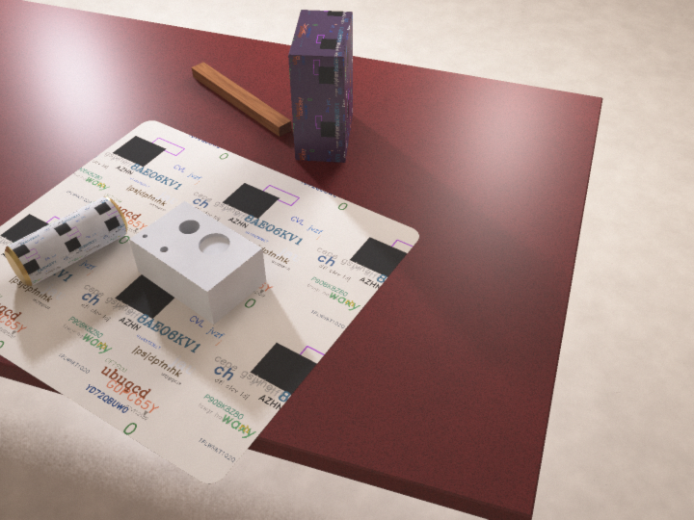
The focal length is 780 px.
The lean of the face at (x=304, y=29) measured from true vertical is 90°.
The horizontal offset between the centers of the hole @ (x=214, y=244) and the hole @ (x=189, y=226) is 4.3 centimeters.
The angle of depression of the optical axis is 46°.
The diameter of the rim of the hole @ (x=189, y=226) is 2.4 centimeters.
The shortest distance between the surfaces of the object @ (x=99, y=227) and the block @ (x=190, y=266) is 4.7 centimeters.
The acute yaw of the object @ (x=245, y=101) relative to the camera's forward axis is 42°.
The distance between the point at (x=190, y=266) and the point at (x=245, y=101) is 37.3 centimeters.
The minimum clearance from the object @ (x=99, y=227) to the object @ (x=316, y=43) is 24.9 centimeters.
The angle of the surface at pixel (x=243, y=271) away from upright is 1°.
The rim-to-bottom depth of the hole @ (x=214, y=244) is 0.5 centimeters.
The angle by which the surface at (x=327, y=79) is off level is 90°.
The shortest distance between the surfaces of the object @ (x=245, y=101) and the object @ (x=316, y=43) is 1.5 centimeters.
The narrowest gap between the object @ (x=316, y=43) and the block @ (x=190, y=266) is 19.0 centimeters.
